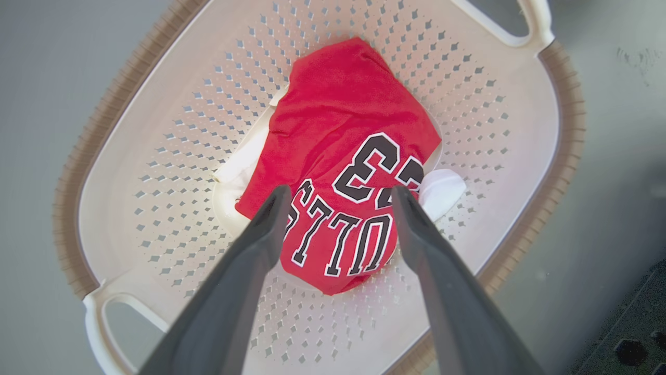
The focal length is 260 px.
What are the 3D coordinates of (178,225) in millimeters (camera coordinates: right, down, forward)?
(-134, 40, 218)

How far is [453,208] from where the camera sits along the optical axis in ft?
0.65

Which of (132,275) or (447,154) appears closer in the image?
(132,275)

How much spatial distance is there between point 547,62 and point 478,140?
0.07 m

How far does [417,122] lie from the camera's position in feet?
0.82

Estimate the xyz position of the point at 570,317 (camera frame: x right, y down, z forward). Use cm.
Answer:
(29.0, 16.9, 29.3)

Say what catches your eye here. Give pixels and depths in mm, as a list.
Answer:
- red jersey (337, 104): 243 mm

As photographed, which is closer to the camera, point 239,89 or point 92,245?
point 92,245

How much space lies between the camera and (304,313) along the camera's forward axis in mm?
234

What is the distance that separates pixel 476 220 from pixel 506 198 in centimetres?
2.3

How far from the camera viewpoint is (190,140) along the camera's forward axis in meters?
0.20

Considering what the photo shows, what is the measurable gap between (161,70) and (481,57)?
0.661 feet

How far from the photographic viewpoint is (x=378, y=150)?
246mm

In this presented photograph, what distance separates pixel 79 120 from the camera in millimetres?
274

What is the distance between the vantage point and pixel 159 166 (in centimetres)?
18.6

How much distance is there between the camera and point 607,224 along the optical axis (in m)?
0.29

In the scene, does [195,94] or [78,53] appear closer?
[195,94]

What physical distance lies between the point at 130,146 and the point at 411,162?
0.732 feet
